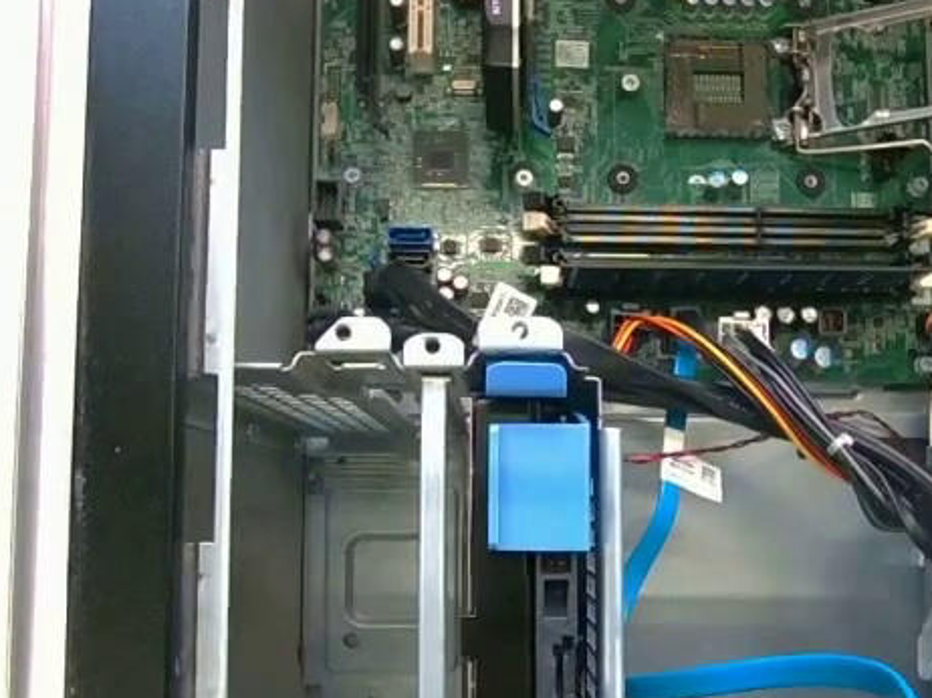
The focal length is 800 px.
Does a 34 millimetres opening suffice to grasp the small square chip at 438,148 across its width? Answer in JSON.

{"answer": true}

